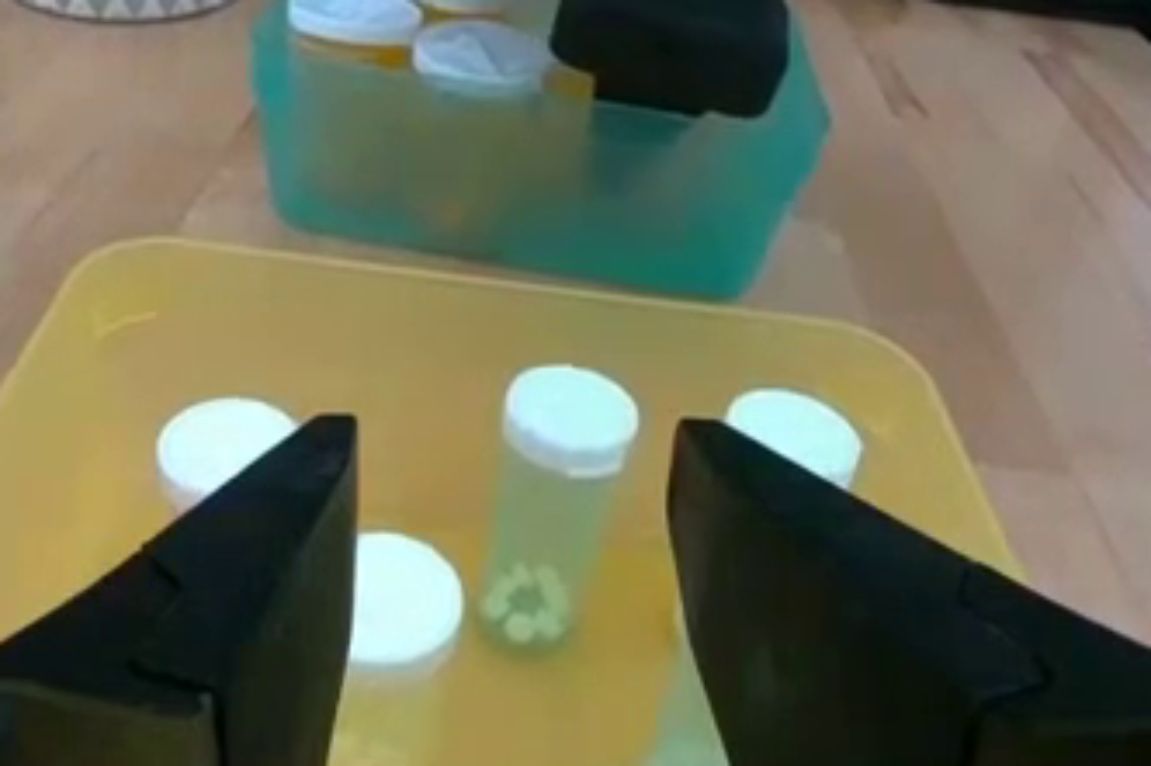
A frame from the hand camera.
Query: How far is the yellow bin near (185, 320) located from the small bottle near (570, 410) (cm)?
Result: 9.4 cm
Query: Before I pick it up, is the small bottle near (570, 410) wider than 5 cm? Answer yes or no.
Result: no
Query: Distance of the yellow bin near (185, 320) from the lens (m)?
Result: 0.263 m
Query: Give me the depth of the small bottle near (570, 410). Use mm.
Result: 227 mm
